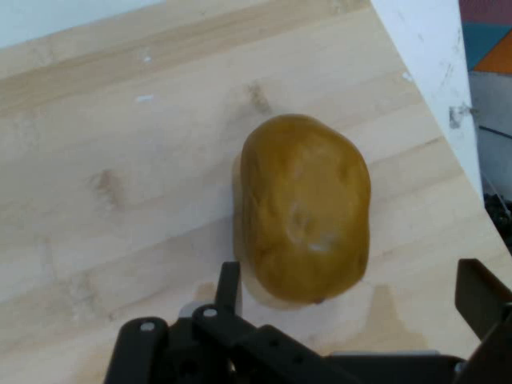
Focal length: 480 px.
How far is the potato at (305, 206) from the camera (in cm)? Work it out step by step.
True size: about 8.9 cm
Edge pixels: (305, 116), (305, 302)
Size in pixels = 302 - 116 = 186 px
Depth = focal length * true size / size in pixels = 480 * 8.9 / 186 = 23.0 cm
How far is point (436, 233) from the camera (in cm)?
26.8
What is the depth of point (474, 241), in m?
0.269
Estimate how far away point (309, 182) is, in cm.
21.3
